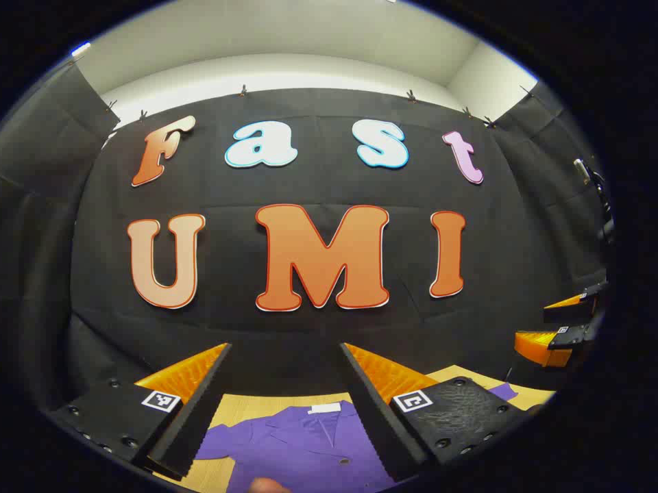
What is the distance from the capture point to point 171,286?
52.3 cm

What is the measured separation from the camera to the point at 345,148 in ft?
2.205

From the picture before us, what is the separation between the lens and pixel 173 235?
549mm

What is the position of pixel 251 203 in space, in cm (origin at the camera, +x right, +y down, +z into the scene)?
(-22.1, -14.5, 59.4)

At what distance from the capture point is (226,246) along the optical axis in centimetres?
55.9

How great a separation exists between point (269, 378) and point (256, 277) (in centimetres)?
38.0

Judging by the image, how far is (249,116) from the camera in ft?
2.216

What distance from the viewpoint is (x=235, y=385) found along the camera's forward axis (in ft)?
1.743

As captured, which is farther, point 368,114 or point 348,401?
point 368,114

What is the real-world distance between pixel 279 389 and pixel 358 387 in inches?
26.03

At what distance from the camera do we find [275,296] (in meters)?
0.560

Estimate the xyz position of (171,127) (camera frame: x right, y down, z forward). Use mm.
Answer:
(-626, -595, 616)

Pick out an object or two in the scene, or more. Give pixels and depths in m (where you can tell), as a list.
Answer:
- purple garment (301, 445)
- wooden table (253, 409): 0.476 m

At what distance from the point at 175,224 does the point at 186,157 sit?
0.305 meters

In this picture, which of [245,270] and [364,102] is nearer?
[245,270]

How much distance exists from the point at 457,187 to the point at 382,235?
0.441 m

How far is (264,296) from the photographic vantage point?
55.5cm
